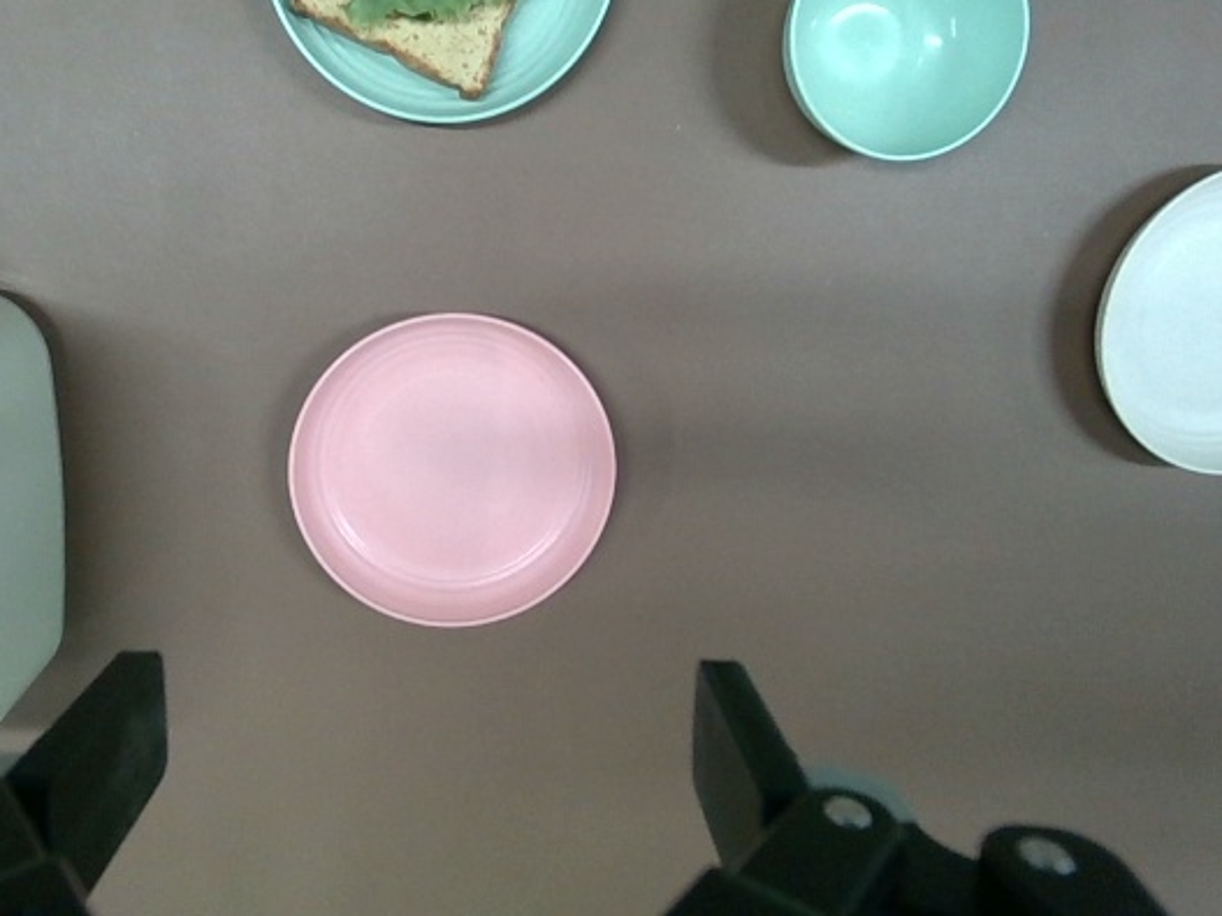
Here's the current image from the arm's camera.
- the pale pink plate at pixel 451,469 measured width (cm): 20.1
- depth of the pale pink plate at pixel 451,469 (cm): 56.6
